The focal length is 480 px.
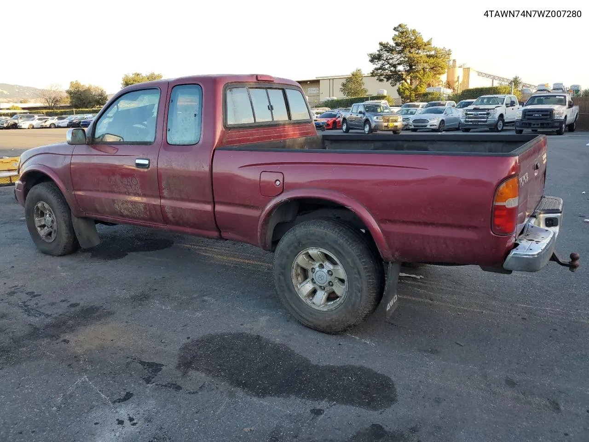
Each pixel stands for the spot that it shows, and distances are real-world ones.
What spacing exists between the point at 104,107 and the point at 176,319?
2.44 metres

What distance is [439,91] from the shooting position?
165ft

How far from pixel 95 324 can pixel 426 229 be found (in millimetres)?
2725

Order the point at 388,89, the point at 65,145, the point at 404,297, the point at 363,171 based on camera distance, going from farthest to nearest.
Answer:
the point at 388,89 → the point at 65,145 → the point at 404,297 → the point at 363,171

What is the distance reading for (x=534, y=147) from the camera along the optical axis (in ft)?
11.5

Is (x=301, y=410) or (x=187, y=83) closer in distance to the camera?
(x=301, y=410)

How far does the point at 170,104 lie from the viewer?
4473mm

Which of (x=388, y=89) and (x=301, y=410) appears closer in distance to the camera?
(x=301, y=410)

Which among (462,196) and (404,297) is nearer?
(462,196)

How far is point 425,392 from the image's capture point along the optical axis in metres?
2.96

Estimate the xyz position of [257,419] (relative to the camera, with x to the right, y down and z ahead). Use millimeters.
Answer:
(-207, 1121, 2734)

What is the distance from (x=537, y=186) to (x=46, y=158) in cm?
500

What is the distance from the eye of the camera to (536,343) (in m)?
3.50

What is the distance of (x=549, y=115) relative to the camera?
22.2m

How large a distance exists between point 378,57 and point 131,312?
5957 cm

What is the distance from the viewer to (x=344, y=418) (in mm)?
2717

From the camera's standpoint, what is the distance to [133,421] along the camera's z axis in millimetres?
2732

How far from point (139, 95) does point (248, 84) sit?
1.10 m

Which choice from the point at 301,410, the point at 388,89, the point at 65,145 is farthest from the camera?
the point at 388,89

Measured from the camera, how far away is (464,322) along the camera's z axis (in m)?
3.87

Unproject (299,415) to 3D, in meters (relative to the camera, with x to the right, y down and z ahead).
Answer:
(0.03, 1.11, 2.76)

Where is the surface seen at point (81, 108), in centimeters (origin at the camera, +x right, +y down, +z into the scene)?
(-3493, -1843, 7912)

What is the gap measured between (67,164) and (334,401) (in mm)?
3959
